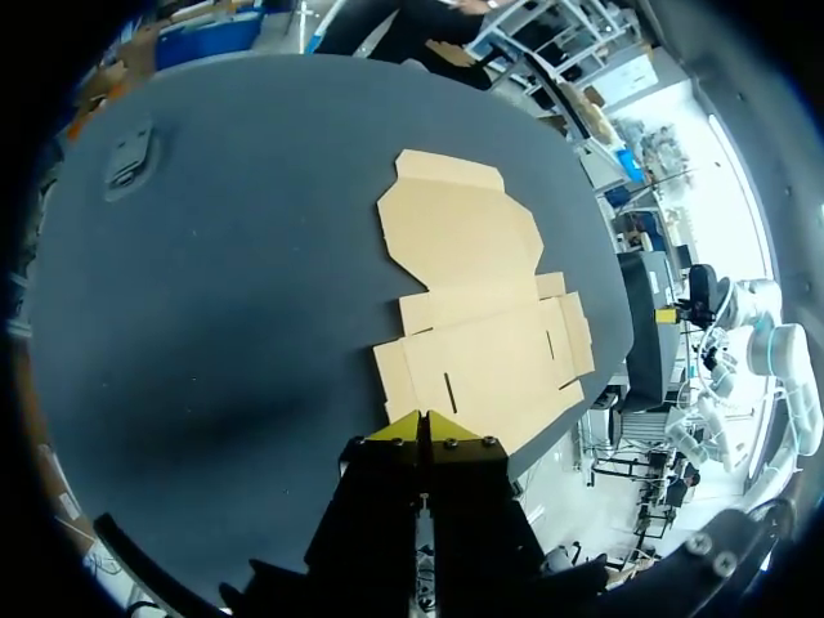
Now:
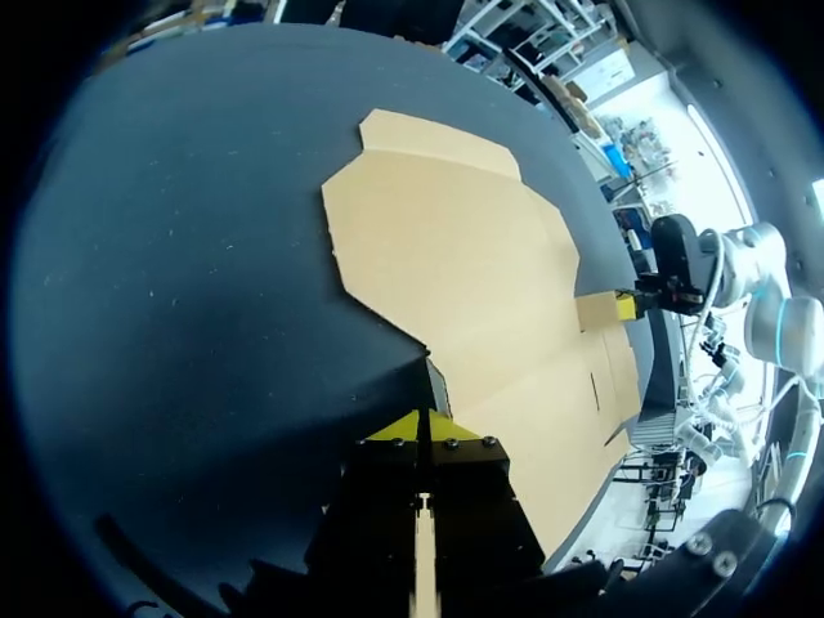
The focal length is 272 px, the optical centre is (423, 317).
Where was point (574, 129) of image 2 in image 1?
[586, 135]
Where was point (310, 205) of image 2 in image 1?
[369, 216]
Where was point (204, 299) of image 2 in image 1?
[322, 252]
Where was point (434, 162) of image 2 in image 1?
[442, 185]
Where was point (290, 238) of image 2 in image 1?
[364, 228]
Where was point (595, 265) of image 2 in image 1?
[560, 254]
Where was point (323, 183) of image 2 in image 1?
[377, 200]
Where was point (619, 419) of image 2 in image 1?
[575, 372]
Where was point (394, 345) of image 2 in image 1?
[412, 284]
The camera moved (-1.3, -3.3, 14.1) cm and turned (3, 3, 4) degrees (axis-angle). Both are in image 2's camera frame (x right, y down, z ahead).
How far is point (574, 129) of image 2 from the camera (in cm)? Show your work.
Match in image 1: (586, 135)
Lens distortion: too large to triangulate
Estimated depth ≈ 88.6 cm
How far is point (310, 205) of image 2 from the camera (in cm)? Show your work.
Match in image 1: (369, 216)
Lens distortion: too large to triangulate
Estimated depth ≈ 12.9 cm
